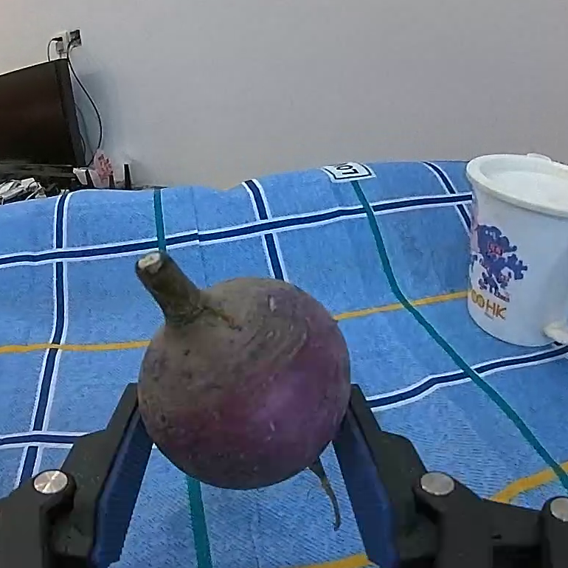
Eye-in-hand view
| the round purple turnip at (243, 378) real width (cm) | 4.6 |
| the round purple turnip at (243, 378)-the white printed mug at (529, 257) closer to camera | round purple turnip |
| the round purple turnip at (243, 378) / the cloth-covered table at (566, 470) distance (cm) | 17.3 |
